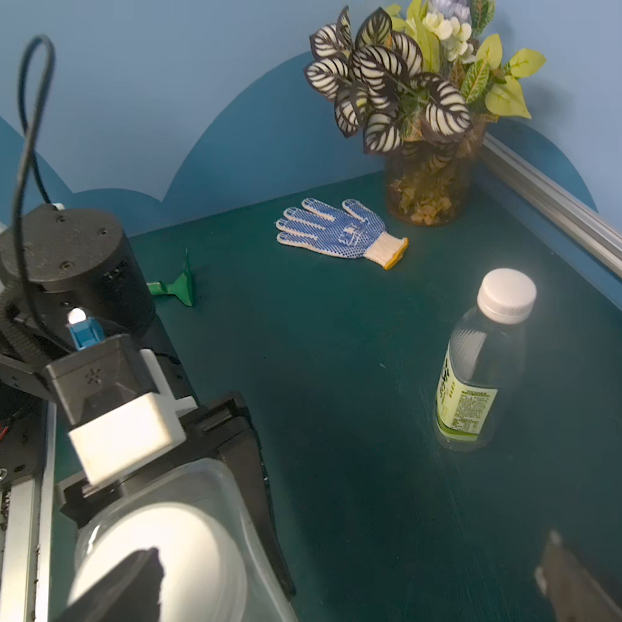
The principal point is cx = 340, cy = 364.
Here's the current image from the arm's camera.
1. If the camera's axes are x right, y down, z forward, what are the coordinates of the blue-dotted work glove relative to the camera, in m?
[-0.006, -0.167, 0.683]
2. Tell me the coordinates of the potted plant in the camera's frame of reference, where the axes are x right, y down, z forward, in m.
[0.083, -0.286, 0.489]
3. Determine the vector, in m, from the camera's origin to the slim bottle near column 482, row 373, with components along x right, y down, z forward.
[0.113, 0.025, 0.345]
